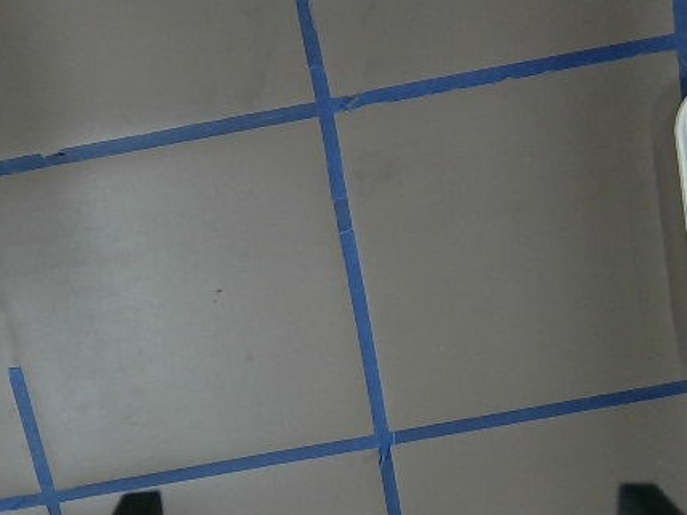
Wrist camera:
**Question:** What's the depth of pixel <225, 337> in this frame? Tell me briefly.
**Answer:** Roughly 0.523 metres from the viewpoint.

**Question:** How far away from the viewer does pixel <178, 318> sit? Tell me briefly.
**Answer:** 0.519 metres or so.

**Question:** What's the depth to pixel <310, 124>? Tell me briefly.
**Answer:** That's 0.491 metres.

